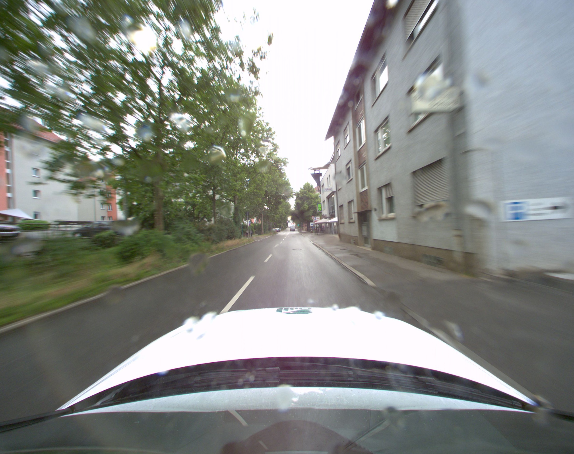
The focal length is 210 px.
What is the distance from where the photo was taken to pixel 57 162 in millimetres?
7272

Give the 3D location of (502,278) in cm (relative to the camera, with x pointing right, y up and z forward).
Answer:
(488, -120, 496)

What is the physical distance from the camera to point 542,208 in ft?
17.3

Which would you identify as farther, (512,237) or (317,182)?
(317,182)

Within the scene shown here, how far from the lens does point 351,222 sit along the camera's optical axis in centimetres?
1637

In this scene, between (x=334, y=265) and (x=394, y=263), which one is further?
(x=334, y=265)

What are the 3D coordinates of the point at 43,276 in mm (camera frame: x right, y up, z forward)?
(-6554, -1322, 5687)

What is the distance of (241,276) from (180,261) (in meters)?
4.36

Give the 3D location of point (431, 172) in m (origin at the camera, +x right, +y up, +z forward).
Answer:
(4.51, 1.69, 6.87)

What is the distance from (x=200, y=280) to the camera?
6.52m

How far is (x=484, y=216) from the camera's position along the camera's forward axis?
5.33 metres

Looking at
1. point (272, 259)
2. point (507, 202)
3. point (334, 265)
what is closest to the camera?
point (507, 202)

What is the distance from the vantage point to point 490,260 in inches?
209

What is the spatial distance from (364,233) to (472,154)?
8954 millimetres

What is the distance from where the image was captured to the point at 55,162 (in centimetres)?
721

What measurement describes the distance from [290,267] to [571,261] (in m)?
7.56

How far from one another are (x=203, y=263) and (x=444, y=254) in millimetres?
9289

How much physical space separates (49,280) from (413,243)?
11.2 meters

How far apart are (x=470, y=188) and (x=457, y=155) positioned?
0.96 metres

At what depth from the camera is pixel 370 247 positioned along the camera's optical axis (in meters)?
12.5

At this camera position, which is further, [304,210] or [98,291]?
[304,210]

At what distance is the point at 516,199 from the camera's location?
5.32 meters

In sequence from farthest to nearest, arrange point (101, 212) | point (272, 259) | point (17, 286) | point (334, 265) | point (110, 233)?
point (101, 212) > point (110, 233) > point (272, 259) > point (334, 265) > point (17, 286)
